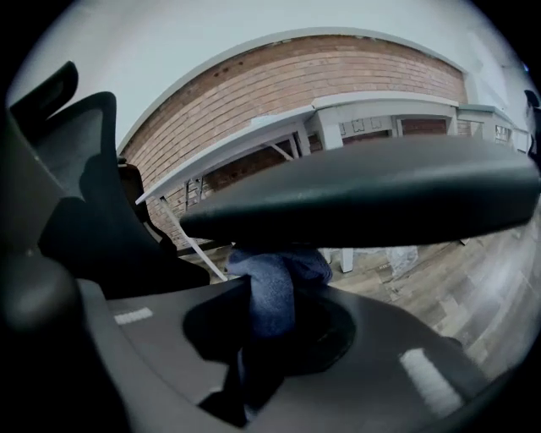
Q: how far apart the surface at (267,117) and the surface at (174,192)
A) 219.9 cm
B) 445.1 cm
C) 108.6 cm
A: C
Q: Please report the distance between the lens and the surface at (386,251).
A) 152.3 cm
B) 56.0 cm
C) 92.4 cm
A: B
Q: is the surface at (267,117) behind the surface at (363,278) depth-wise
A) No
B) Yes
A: A
